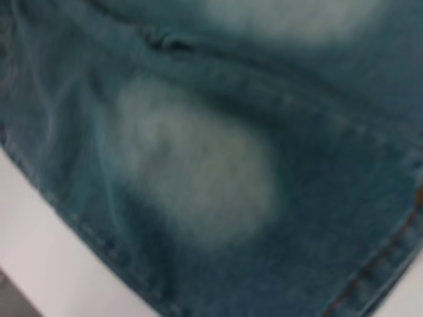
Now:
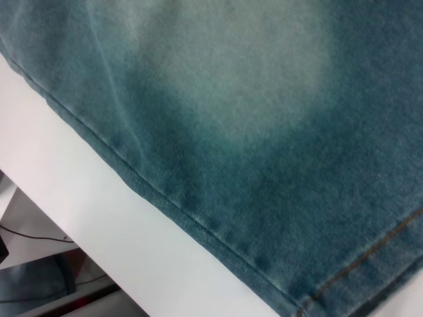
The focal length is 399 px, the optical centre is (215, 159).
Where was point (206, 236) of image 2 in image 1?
out of view
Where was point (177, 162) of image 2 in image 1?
[160, 260]
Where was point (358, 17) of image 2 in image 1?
[288, 163]
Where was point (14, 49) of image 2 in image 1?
[32, 170]
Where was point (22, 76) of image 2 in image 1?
[37, 191]
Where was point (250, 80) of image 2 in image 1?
[217, 200]
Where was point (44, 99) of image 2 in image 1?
[52, 209]
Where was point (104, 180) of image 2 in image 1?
[95, 277]
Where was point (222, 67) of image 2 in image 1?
[198, 190]
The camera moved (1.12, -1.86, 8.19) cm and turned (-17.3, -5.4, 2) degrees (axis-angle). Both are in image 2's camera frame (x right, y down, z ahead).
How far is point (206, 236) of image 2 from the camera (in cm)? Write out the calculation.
In image 1: out of view, so can't triangulate
Depth ≈ 23.1 cm
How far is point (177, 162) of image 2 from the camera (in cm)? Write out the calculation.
In image 1: (160, 260)
Lens distortion: small
Without the rotation = (160, 260) rotated by (17.3, 5.4, -2) degrees = (201, 138)
Disparity in x = 201 - 177 = 24 px
Pixels from centre = 201 - 215 = -14 px
Depth = (focal length · move right - pixels from centre · move ahead) / disparity = (399 · 1.12 - (-14) · 8.19) / 24 = (446.88 - (-114.66)) / 24 = 561.54 / 24 = 23.4 cm
